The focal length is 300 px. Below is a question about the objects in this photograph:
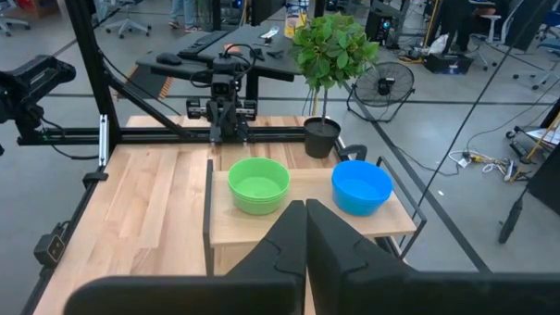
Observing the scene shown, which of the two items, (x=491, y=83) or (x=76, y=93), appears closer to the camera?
(x=76, y=93)

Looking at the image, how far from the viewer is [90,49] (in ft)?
2.509

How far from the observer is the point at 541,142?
2.414m

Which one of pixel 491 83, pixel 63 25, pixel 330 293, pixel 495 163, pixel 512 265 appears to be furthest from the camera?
pixel 63 25

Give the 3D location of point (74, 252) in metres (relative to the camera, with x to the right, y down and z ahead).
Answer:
(-0.439, 0.203, 0.628)

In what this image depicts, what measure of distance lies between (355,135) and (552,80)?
333.0 centimetres

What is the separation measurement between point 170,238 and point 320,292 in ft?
2.203

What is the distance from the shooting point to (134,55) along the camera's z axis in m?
3.641

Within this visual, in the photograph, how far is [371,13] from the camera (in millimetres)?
5065

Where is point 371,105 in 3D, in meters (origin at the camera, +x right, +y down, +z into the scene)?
(0.886, -0.506, 2.917)

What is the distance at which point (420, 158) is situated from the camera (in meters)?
2.472

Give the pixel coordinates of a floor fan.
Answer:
[391,85]

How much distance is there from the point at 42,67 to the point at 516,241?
2.533m

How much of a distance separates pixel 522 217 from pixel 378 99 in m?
1.478

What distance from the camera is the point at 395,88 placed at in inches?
111.21

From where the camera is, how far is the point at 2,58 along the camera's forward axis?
323.9cm

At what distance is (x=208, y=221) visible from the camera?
510mm

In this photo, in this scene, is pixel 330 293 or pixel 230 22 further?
pixel 230 22
